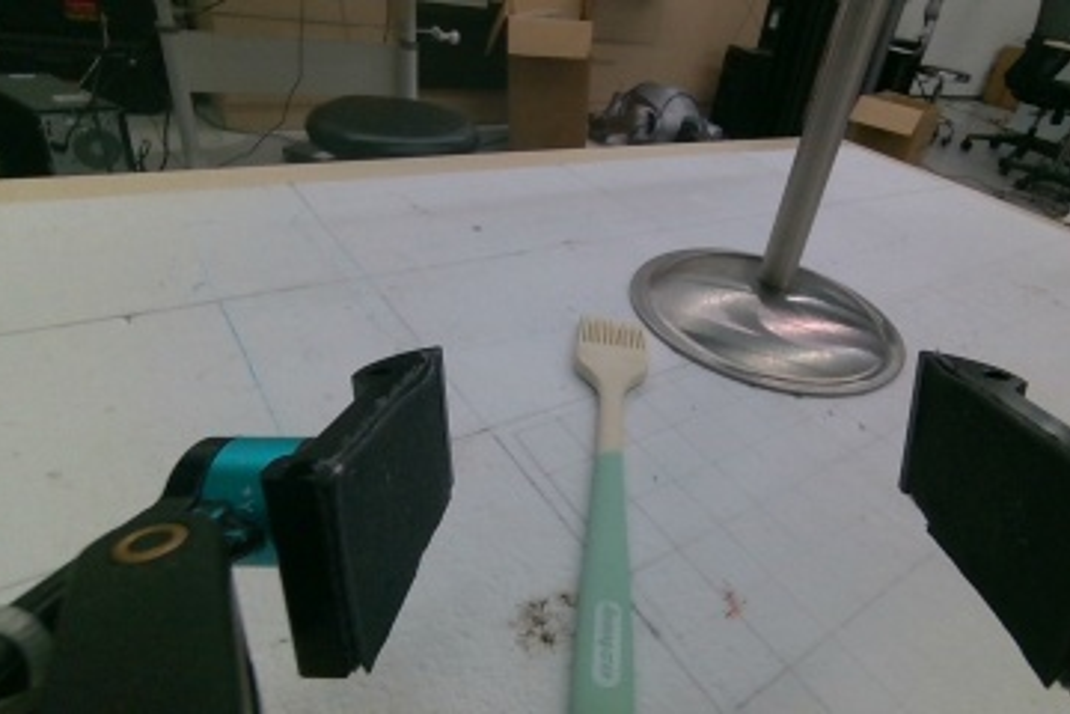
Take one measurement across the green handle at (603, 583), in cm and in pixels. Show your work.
Actual span ≈ 1.4 cm
Edges: (581, 583), (628, 583)
Apparent span = 628 - 581 = 47 px
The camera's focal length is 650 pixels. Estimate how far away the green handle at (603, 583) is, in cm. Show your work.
Distance = focal length * actual span / apparent span = 650 * 1.4 / 47 = 19.4 cm
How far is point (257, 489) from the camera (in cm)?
7.4
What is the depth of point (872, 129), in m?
2.854
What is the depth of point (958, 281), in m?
0.440
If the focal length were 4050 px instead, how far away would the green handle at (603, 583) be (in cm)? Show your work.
Distance = focal length * actual span / apparent span = 4050 * 1.4 / 47 = 120.6 cm
